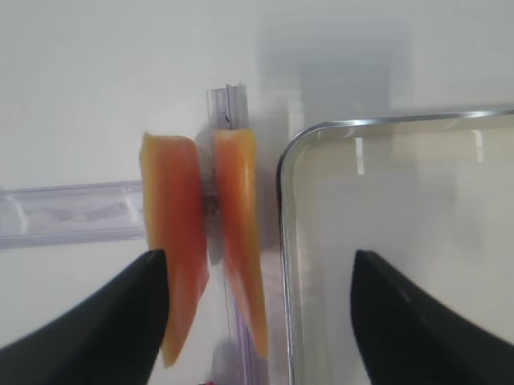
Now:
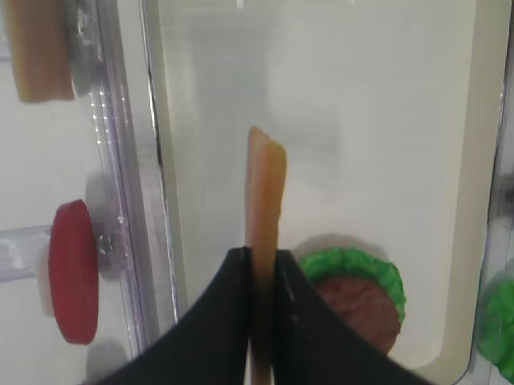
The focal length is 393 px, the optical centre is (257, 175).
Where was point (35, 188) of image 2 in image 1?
hidden
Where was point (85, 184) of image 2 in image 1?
[214, 350]
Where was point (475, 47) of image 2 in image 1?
out of view
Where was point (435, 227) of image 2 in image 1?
out of view
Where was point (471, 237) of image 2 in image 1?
out of view
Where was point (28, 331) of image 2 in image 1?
out of view
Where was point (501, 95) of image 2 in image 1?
out of view
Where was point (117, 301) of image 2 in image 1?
out of view
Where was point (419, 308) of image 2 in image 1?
out of view
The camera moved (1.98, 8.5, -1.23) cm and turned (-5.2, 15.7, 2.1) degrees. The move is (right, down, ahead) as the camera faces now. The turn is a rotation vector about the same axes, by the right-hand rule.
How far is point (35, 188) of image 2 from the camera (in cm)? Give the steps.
Match in image 1: hidden, so can't triangulate
Estimated depth ≈ 24.9 cm
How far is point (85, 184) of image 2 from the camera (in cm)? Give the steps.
Match in image 1: (214, 350)
Lens distortion: small
Without the rotation = (214, 350) rotated by (5.2, -15.7, -2.1) degrees = (109, 322)
Disparity in y = 322 − 184 = 138 px
Pixels from centre = 322 − 175 = 147 px
Depth = (focal length × move down − pixels from centre × move ahead) ÷ disparity = (393 × 8.5 − 147 × (-1.23)) ÷ 138 = (3340.5 − (-180.81)) ÷ 138 = 3521.31 ÷ 138 = 25.5 cm
